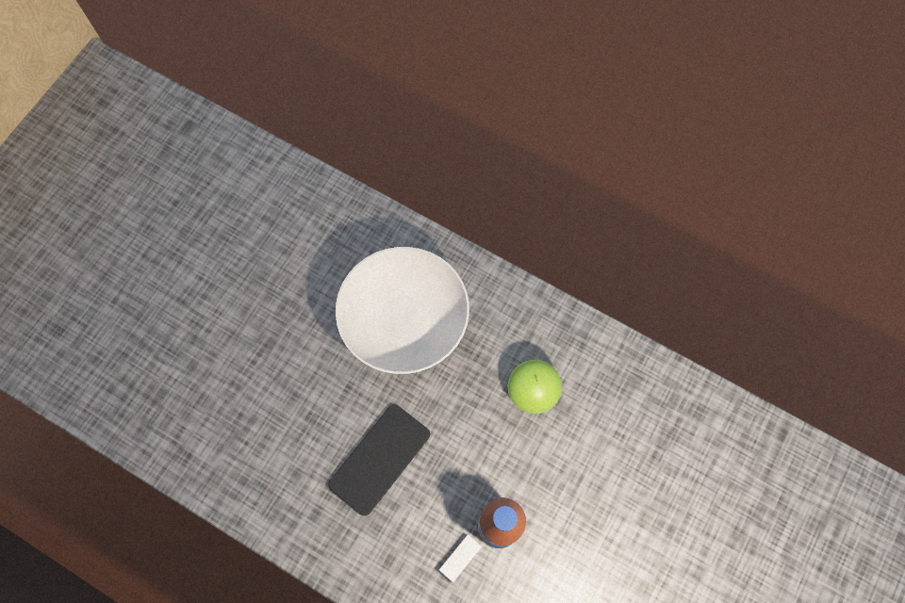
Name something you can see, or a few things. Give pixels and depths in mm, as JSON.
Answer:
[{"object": "bowl", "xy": [402, 310], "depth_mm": 1310}, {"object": "block", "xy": [460, 558], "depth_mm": 1183}]

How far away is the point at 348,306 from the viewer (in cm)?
127.9

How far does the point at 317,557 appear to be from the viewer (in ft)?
3.931

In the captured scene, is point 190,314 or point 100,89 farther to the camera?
point 100,89

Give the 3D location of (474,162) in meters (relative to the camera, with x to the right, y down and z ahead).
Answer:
(0.057, -0.357, 2.182)

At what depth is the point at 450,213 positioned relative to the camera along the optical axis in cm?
213.7

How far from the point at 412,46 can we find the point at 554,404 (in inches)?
54.29

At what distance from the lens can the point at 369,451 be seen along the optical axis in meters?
1.237

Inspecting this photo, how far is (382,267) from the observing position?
130.0 cm

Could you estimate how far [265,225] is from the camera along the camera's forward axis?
1.359 m

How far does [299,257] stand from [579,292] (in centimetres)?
91.4

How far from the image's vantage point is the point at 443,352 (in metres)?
1.256

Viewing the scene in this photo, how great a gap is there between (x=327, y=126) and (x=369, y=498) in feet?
4.129

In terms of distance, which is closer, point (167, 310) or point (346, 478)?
point (346, 478)

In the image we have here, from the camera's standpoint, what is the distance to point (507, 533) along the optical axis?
1084mm

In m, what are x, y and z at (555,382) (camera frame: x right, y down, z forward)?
(0.147, 0.116, 1.213)

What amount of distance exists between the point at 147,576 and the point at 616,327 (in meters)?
1.211

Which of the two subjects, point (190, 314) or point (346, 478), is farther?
point (190, 314)
